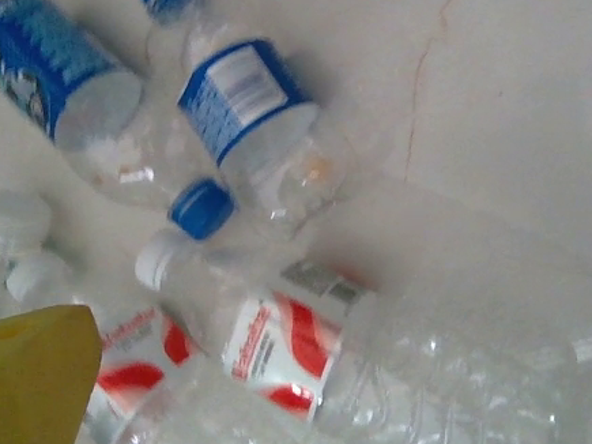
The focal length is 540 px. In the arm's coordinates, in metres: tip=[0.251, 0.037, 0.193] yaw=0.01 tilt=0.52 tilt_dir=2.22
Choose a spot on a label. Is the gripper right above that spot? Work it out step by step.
Label: pixel (33, 53)
Spot straight below the gripper: (479, 190)
Gap right in the image ~ -0.225 m
Gap up in the image ~ 0.068 m
Image right, in the arm's axes = (cos(yaw), sin(yaw)) = (cos(0.01), sin(0.01)) = (1.000, 0.010)
Image up, in the arm's axes = (-sin(yaw), cos(yaw)) = (-0.010, 1.000)
Move = gap right * image right + gap up * image up = -0.225 * (1.000, 0.010) + 0.068 * (-0.010, 1.000) = (-0.226, 0.066) m
Goal = tip + move = (0.251, 0.037) + (-0.226, 0.066) = (0.025, 0.103) m
Distance to move = sqrt((-0.226)**2 + 0.066**2) = 0.235 m
Lined up (within 0.02 m)? 0.235 >= 0.02, so no
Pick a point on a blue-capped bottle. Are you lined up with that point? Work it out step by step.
Blue-capped bottle: pixel (283, 162)
Spot straight below the gripper: (479, 190)
Gap right in the image ~ -0.082 m
Gap up in the image ~ 0.016 m
Image right, in the arm's axes = (cos(yaw), sin(yaw)) = (cos(0.01), sin(0.01)) = (1.000, 0.010)
Image up, in the arm's axes = (-sin(yaw), cos(yaw)) = (-0.010, 1.000)
Move = gap right * image right + gap up * image up = -0.082 * (1.000, 0.010) + 0.016 * (-0.010, 1.000) = (-0.082, 0.015) m
Goal = tip + move = (0.251, 0.037) + (-0.082, 0.015) = (0.169, 0.052) m
Distance to move = sqrt((-0.082)**2 + 0.015**2) = 0.083 m
Lined up (within 0.02 m)? 0.083 >= 0.02, so no
